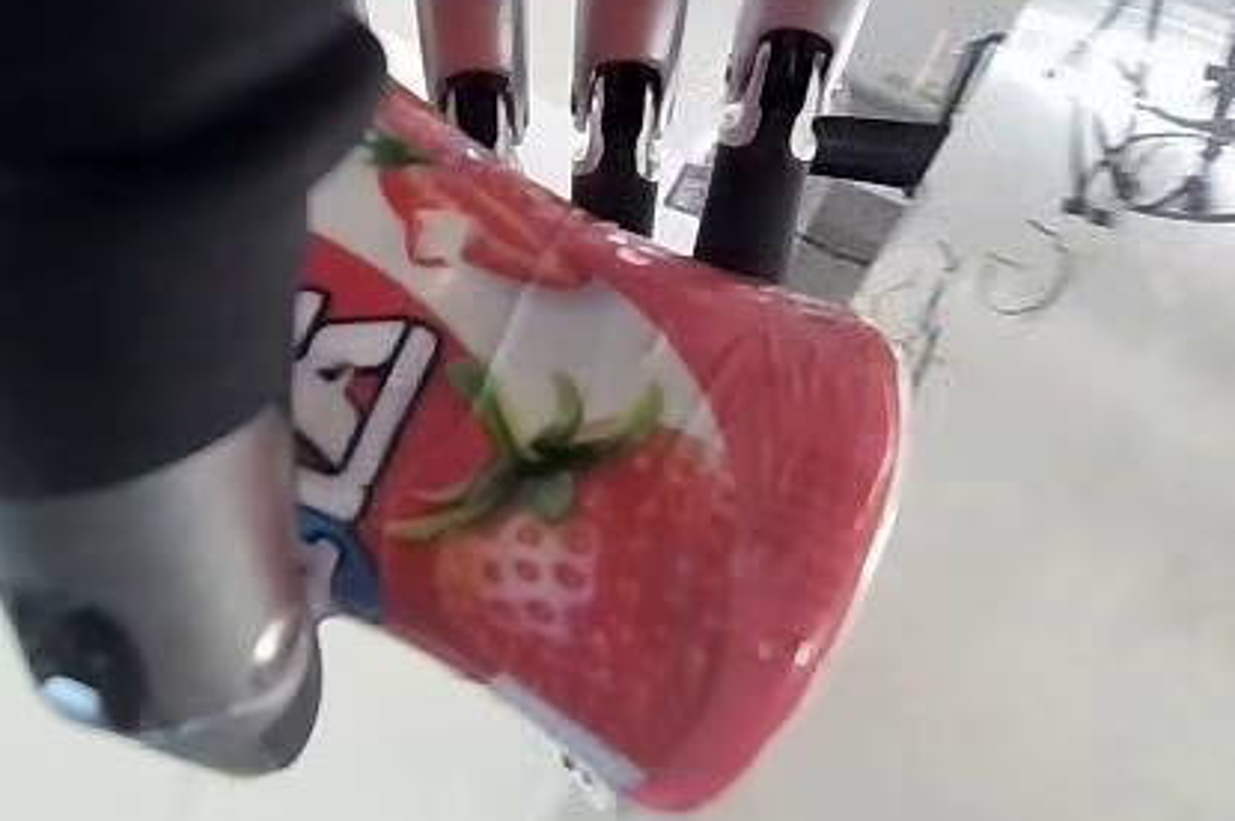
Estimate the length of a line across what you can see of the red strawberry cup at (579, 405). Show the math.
Actual size ≈ 5.0 cm
Opposite edges: (452, 663), (657, 250)
Apparent size = √((657 - 452)² + (663 - 250)²) = 461 px
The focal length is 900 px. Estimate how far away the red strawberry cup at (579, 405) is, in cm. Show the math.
Depth = focal length × actual size / apparent size = 900 × 5.0 / 461 = 9.8 cm
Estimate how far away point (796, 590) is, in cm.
8.6
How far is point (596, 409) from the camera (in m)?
0.093
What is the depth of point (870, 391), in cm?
9.4
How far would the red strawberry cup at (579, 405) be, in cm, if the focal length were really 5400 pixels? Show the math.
Depth = focal length × actual size / apparent size = 5400 × 5.0 / 461 = 58.6 cm
